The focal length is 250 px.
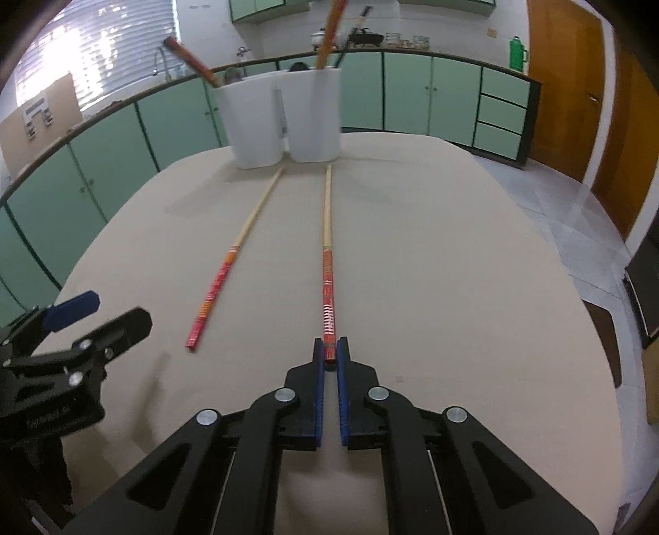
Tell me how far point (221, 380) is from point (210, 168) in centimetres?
33.0

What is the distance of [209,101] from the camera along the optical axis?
1186 millimetres

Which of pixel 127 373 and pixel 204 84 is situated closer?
pixel 127 373

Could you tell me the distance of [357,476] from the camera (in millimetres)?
87

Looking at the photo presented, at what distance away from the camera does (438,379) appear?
0.114m

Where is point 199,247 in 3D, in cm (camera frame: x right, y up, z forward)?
(-11.3, 2.9, 20.0)

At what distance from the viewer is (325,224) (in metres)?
0.199

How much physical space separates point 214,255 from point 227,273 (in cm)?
2.9

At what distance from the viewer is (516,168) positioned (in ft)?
4.701

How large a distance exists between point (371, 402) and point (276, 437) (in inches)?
1.27

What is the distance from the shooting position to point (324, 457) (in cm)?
9.5

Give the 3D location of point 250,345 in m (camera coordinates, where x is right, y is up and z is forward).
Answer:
(-0.045, -0.037, 0.136)

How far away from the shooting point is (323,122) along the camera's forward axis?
24.9 centimetres

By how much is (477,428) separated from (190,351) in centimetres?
15.2

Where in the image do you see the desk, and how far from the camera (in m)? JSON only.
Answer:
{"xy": [453, 288], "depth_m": 0.150}

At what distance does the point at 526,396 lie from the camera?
9.6cm

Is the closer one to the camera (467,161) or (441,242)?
(441,242)

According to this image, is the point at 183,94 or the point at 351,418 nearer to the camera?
the point at 351,418
